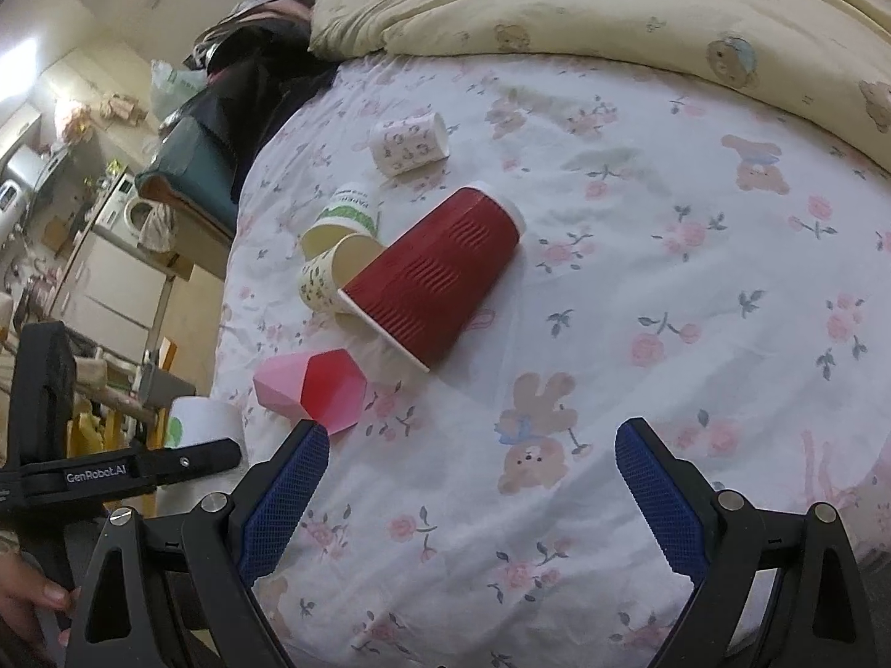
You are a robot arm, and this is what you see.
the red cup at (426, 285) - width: 0.07 m
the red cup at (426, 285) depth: 0.24 m
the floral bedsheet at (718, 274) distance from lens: 0.21 m
